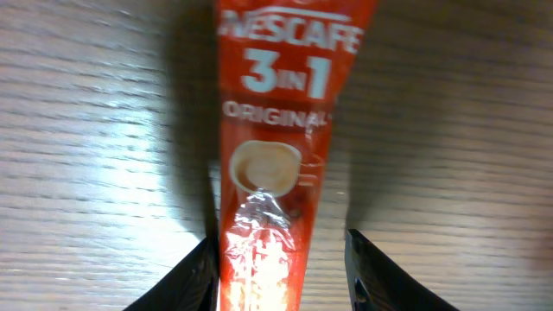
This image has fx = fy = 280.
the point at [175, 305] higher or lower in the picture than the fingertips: Lower.
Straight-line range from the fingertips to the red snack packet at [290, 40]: 7 centimetres.
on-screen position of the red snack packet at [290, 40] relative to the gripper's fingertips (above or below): Above.
